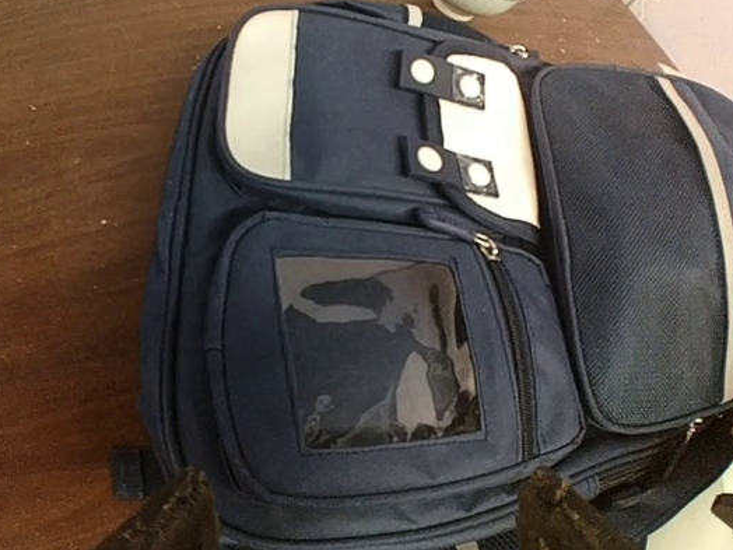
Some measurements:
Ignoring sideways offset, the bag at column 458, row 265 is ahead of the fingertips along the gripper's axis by 131 millimetres.
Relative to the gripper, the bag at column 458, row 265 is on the right.
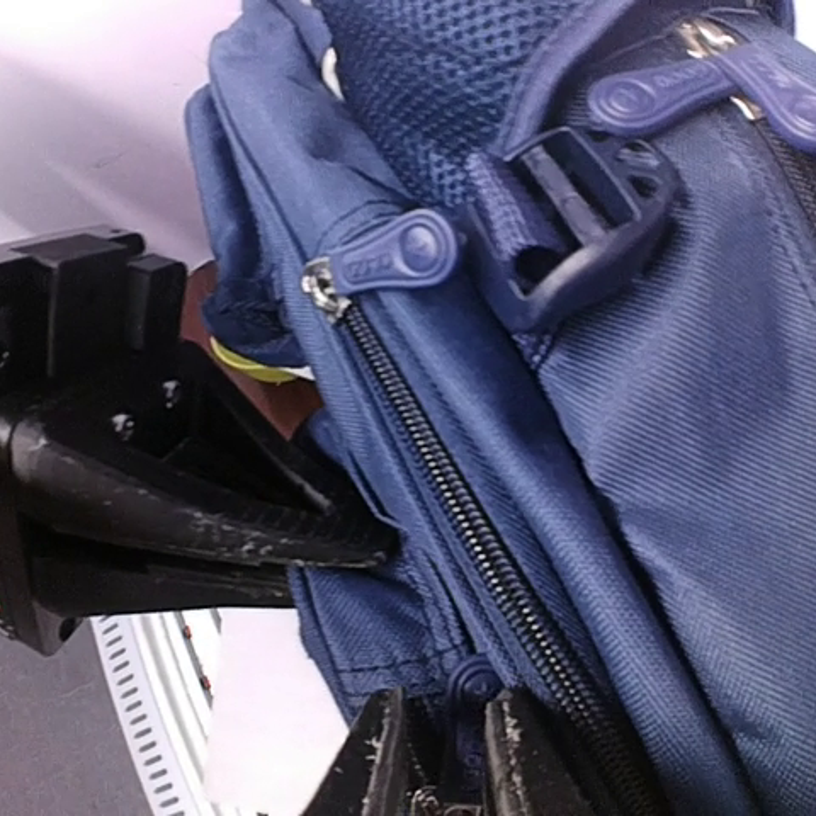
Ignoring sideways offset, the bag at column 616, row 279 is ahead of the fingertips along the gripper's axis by 31 millimetres.
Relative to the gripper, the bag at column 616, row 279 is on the right.
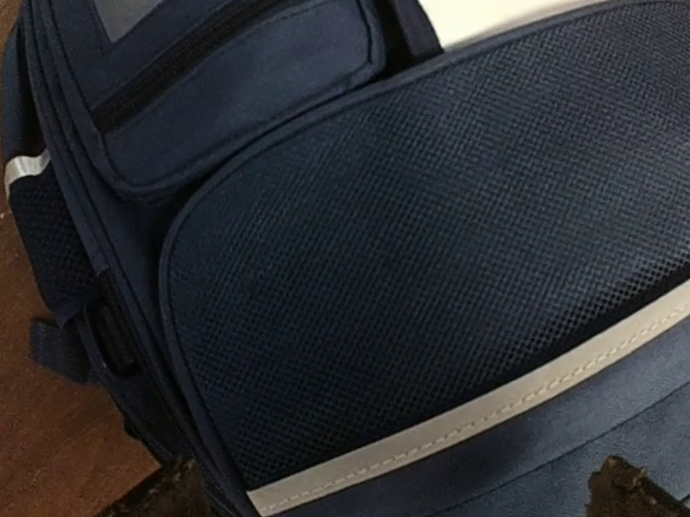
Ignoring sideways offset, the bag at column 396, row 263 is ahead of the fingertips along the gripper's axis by 56 millimetres.
